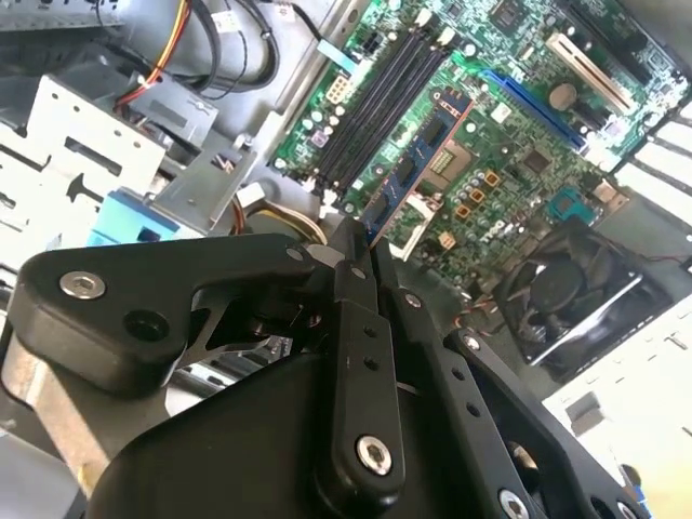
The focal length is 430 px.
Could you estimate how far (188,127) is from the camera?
307 millimetres

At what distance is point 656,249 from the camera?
285 millimetres

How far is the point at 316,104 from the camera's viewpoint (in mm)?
338

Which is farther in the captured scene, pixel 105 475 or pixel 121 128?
pixel 121 128

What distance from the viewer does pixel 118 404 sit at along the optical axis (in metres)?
0.066

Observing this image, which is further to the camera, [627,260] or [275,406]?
[627,260]

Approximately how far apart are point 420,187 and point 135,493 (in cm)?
34.6

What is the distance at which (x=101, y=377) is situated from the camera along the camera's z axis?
6.5 cm

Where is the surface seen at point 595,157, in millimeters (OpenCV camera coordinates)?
(211, -86, 358)

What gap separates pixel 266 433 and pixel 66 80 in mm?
287

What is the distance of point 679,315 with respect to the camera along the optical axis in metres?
0.248

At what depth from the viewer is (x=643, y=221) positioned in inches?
12.20

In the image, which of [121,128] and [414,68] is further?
[414,68]

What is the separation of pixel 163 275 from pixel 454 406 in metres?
0.060

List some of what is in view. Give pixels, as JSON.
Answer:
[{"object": "ram", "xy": [416, 174]}]

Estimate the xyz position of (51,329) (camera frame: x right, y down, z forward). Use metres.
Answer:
(-0.044, 0.011, 0.063)

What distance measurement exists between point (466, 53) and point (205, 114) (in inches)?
7.76

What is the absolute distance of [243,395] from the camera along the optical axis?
2.79 inches
